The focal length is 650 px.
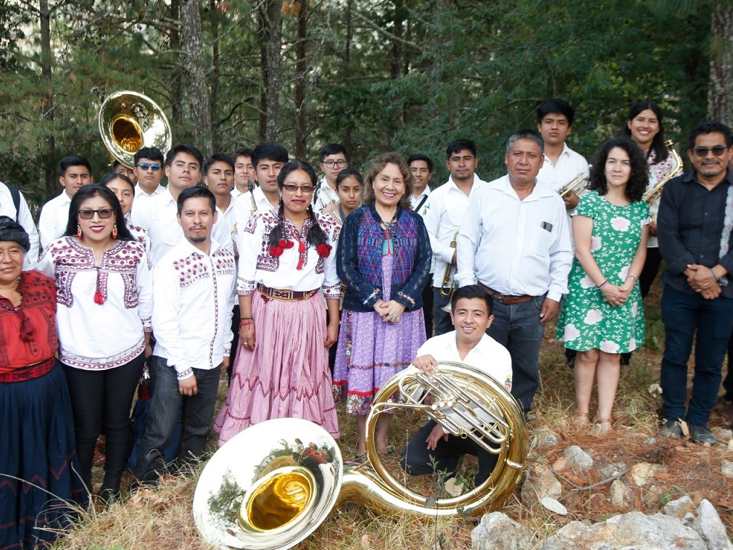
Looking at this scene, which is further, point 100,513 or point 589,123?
point 589,123

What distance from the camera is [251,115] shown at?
15.3 meters

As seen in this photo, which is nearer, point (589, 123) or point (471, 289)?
point (471, 289)

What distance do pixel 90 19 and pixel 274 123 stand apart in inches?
128

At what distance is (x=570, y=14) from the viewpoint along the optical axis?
22.9 ft

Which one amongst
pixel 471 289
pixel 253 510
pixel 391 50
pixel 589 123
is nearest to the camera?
pixel 253 510

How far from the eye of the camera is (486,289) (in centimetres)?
387

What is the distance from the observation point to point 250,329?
12.5ft

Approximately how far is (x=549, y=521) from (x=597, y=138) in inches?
208

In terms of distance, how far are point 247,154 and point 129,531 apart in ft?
10.6

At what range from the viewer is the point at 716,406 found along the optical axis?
4.40 meters

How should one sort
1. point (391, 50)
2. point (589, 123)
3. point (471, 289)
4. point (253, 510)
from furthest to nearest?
1. point (391, 50)
2. point (589, 123)
3. point (471, 289)
4. point (253, 510)

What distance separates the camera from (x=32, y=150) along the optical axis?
9065 millimetres

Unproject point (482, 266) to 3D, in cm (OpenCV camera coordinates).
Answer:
(70, -5, 390)

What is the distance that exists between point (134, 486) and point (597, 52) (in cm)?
594

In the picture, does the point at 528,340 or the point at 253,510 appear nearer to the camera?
the point at 253,510

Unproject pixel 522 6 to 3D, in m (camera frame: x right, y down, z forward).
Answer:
(1.80, -3.08, 7.40)

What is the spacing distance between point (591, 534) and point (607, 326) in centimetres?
141

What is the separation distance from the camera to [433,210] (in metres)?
4.74

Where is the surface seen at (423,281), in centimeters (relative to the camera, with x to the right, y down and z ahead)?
(34, 4, 385)

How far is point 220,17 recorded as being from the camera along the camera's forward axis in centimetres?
1168

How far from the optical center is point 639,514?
8.97ft

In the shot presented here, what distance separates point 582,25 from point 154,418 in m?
5.95
